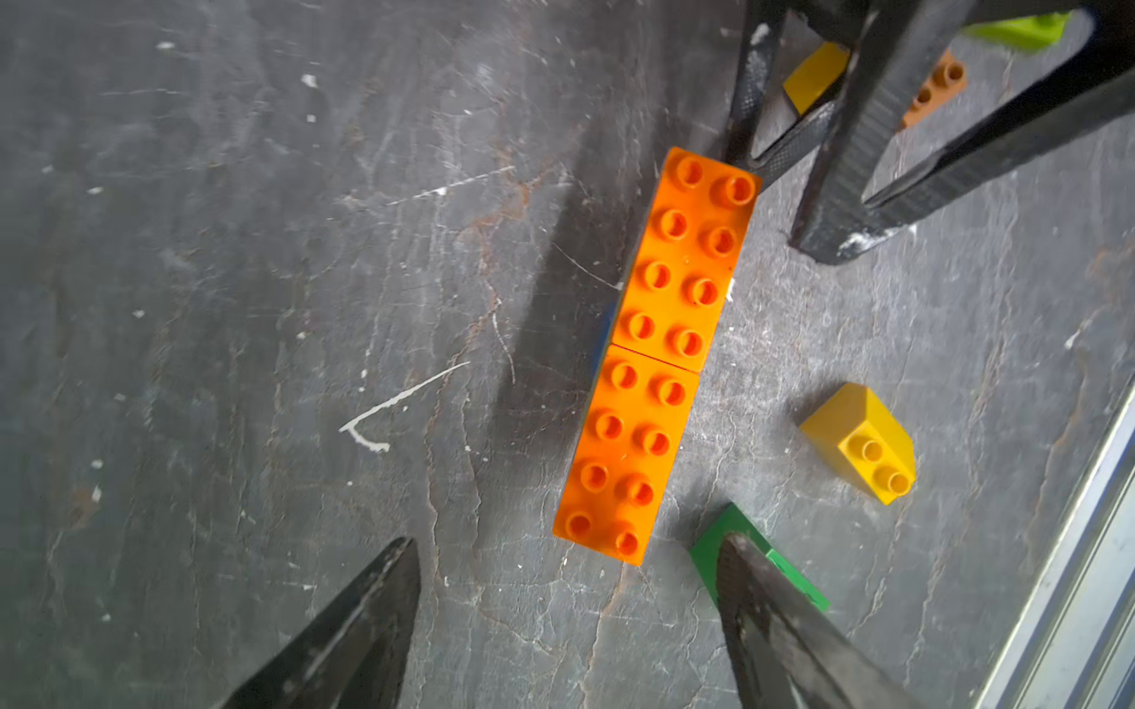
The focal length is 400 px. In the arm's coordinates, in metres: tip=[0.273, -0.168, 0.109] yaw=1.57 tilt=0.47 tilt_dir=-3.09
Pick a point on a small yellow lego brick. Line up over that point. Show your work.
Small yellow lego brick: at (861, 441)
Going straight down, the gripper lands at: (568, 503)
Offset right in the image ≈ 0.117 m
Offset up in the image ≈ 0.011 m
Image right, in the arm's axes = (cos(yaw), sin(yaw)) = (cos(1.57), sin(1.57)) = (0.001, 1.000)
Image up, in the arm's axes = (-sin(yaw), cos(yaw)) = (-1.000, 0.001)
Move = offset right × image right + offset up × image up = 0.117 × (0.001, 1.000) + 0.011 × (-1.000, 0.001) = (-0.011, 0.117) m
Goal = tip + move = (0.273, -0.168) + (-0.011, 0.117) = (0.262, -0.051) m
Length of the move = √((-0.011)² + 0.117²) = 0.118 m
Already lined up (within 0.02 m)? 0.118 ≥ 0.02, so no
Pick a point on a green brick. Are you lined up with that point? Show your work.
Green brick: at (1030, 33)
Going straight down, the gripper lands at: (568, 503)
Offset right in the image ≈ 0.212 m
Offset up in the image ≈ 0.180 m
Image right, in the arm's axes = (cos(yaw), sin(yaw)) = (cos(1.57), sin(1.57)) = (0.001, 1.000)
Image up, in the arm's axes = (-sin(yaw), cos(yaw)) = (-1.000, 0.001)
Move = offset right × image right + offset up × image up = 0.212 × (0.001, 1.000) + 0.180 × (-1.000, 0.001) = (-0.180, 0.212) m
Goal = tip + move = (0.273, -0.168) + (-0.180, 0.212) = (0.093, 0.044) m
Length of the move = √((-0.180)² + 0.212²) = 0.278 m
Lined up (within 0.02 m)? 0.278 ≥ 0.02, so no
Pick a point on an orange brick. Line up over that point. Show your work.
Orange brick: at (644, 390)
Going straight down, the gripper lands at: (568, 503)
Offset right in the image ≈ 0.025 m
Offset up in the image ≈ 0.035 m
Image right, in the arm's axes = (cos(yaw), sin(yaw)) = (cos(1.57), sin(1.57)) = (0.001, 1.000)
Image up, in the arm's axes = (-sin(yaw), cos(yaw)) = (-1.000, 0.001)
Move = offset right × image right + offset up × image up = 0.025 × (0.001, 1.000) + 0.035 × (-1.000, 0.001) = (-0.035, 0.025) m
Goal = tip + move = (0.273, -0.168) + (-0.035, 0.025) = (0.238, -0.143) m
Length of the move = √((-0.035)² + 0.025²) = 0.043 m
Already lined up (within 0.02 m)? 0.043 ≥ 0.02, so no
